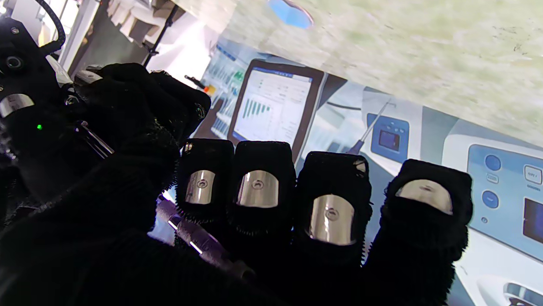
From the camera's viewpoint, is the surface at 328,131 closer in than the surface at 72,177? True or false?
False.
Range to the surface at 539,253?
Approx. 0.428 m.
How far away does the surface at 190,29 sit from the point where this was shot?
Approx. 1.419 m.
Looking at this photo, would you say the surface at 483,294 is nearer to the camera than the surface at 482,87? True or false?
False.
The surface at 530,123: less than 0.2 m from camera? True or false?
False.
